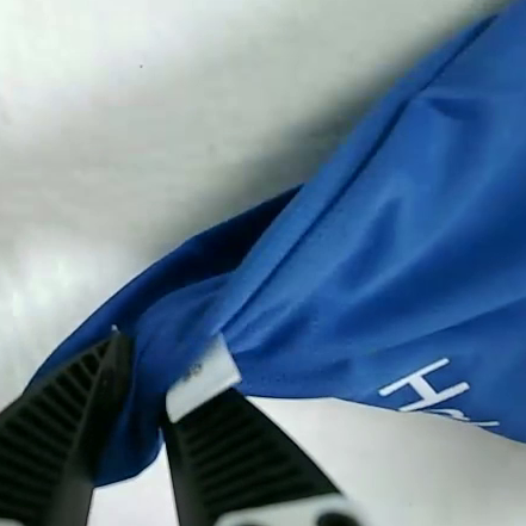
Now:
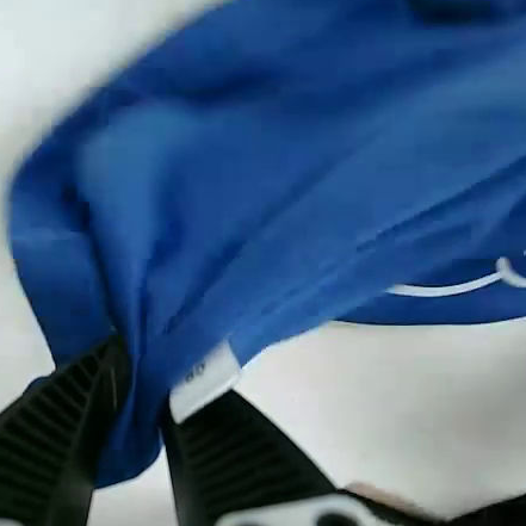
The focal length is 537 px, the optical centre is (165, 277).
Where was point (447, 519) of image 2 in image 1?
out of view
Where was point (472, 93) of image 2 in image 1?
out of view
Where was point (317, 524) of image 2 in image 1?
on the gripper
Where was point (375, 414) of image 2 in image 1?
out of view
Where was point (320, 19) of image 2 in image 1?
out of view
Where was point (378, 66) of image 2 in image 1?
out of view
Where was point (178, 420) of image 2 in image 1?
on the gripper
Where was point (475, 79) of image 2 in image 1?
out of view
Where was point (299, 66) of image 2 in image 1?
out of view
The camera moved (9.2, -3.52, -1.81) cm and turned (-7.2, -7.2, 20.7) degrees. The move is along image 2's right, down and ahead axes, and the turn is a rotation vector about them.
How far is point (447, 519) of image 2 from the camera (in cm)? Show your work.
In image 1: out of view, so can't triangulate
Estimated depth ~ 26.2 cm
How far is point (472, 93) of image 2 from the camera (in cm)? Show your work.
In image 1: out of view, so can't triangulate
Estimated depth ~ 13.9 cm
